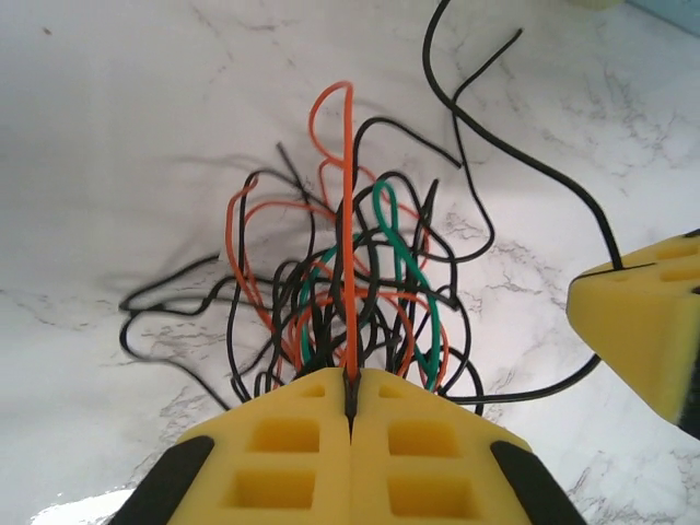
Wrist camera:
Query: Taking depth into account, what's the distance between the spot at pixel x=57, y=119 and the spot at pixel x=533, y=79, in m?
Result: approximately 0.250 m
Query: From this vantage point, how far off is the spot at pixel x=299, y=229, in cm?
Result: approximately 18.8 cm
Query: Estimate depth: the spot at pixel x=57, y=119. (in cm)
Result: approximately 14.7 cm
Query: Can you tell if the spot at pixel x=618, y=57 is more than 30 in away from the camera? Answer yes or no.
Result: no
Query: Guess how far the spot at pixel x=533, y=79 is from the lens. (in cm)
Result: approximately 25.9 cm
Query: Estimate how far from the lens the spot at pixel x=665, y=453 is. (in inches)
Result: approximately 12.8 in
